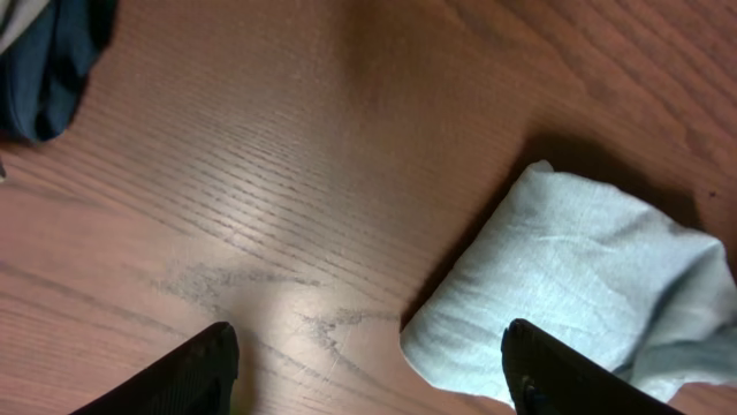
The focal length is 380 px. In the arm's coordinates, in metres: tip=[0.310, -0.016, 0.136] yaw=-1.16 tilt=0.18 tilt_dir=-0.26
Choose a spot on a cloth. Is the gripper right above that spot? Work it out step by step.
Cloth: pixel (579, 263)
Going straight down, the gripper lands at: (344, 187)
Gap right in the image ≈ 0.134 m
Gap up in the image ≈ -0.035 m
Image right, in the arm's axes = (cos(yaw), sin(yaw)) = (cos(-1.16), sin(-1.16)) = (0.399, -0.917)
Image up, in the arm's axes = (-sin(yaw), cos(yaw)) = (0.917, 0.399)
Move = gap right × image right + gap up × image up = 0.134 × (0.399, -0.917) + (-0.035) × (0.917, 0.399) = (0.021, -0.137) m
New position = tip + move = (0.310, -0.016) + (0.021, -0.137) = (0.331, -0.153) m
Length of the move = √(0.021² + (-0.137)²) = 0.139 m
Lined up (within 0.02 m)? 0.139 ≥ 0.02, so no
